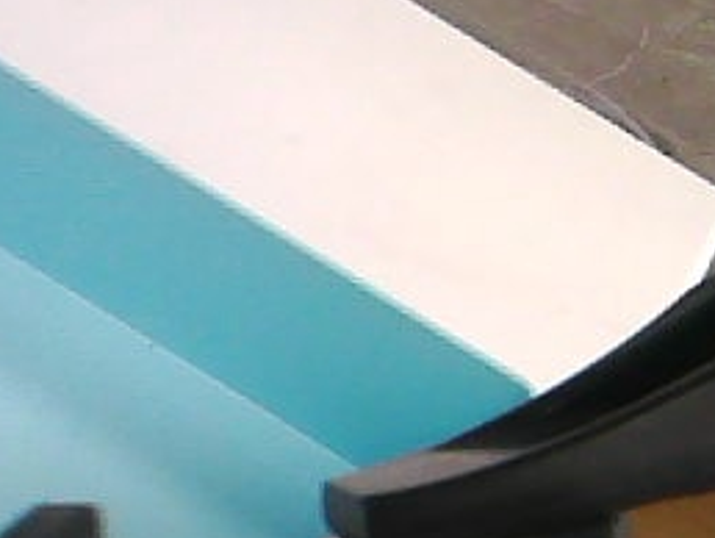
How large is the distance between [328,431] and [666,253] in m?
0.33

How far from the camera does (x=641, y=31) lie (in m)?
1.13

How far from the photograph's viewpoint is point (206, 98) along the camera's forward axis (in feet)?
2.80

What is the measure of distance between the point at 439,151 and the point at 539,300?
5.37 inches

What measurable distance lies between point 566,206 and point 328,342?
306 millimetres

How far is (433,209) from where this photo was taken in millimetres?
852

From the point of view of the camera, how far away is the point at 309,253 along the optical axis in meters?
0.63

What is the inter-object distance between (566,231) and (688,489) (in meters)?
0.73

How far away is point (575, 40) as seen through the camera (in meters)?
1.08

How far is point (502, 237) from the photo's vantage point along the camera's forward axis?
0.85 m

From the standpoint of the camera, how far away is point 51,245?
2.263 ft

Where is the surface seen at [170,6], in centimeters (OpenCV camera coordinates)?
(-12.2, -17.2, 90.7)

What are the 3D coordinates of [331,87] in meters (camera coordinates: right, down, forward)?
(-0.017, -0.121, 0.907)

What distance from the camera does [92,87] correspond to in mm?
822

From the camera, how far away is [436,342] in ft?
2.04

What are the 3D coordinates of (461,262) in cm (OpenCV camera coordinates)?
(6.3, -0.4, 82.4)
